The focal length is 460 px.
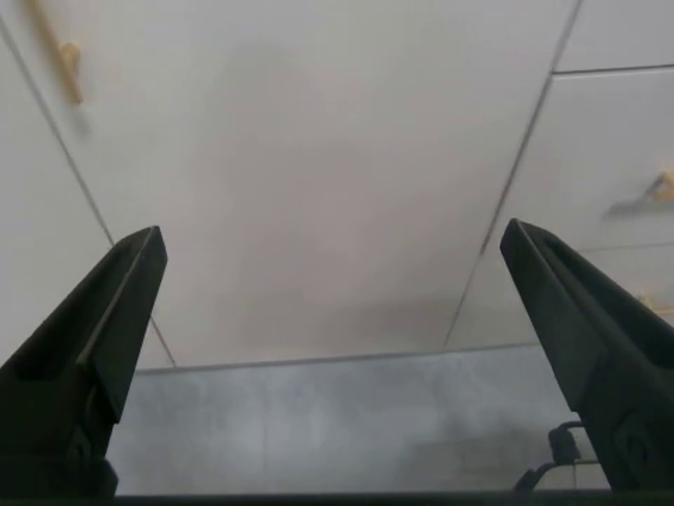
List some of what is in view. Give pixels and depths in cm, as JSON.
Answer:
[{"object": "plain cabinet door", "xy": [304, 167], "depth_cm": 42.3}, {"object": "grey floor", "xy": [318, 420], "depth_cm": 76.0}]

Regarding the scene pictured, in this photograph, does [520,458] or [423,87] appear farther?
[520,458]

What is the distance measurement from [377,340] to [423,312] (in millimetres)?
94

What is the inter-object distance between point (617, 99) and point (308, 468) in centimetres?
63.0

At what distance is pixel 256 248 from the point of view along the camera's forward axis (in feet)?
1.650

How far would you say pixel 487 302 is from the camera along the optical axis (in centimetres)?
64.2

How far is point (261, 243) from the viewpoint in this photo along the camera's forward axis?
498mm

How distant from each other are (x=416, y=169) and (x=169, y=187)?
0.236 m

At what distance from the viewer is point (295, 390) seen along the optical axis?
794mm

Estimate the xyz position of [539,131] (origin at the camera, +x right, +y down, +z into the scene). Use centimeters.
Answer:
(18.3, -11.0, 42.4)

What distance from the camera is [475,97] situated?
38.8 centimetres

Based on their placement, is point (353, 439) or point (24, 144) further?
point (353, 439)

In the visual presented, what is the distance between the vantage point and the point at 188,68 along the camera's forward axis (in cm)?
33.6

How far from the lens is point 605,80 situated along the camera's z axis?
39.2 cm

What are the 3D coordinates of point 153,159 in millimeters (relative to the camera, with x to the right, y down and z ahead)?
(-163, -84, 396)

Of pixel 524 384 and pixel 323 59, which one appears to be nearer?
pixel 323 59

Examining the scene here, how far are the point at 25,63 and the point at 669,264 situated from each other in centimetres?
75.3

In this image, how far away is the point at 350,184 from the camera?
0.447 m
